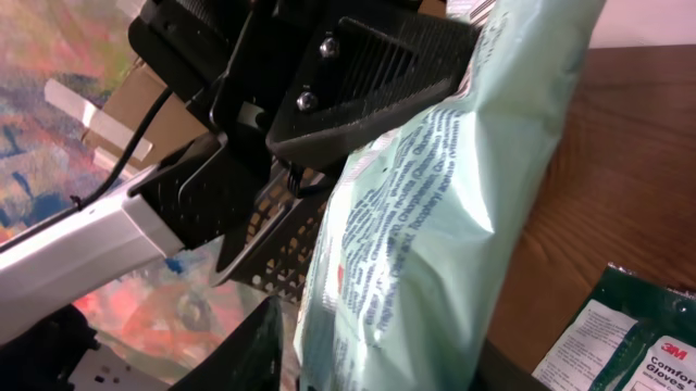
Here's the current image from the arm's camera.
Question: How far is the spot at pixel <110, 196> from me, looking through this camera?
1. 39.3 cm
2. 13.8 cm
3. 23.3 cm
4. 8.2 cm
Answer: 3. 23.3 cm

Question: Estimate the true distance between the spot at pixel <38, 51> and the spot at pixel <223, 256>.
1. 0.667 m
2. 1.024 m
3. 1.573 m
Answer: 1. 0.667 m

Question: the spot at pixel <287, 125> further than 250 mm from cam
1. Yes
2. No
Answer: 2. No

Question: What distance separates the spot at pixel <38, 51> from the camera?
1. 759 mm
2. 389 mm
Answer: 1. 759 mm

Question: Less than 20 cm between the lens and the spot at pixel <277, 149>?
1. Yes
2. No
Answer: 1. Yes

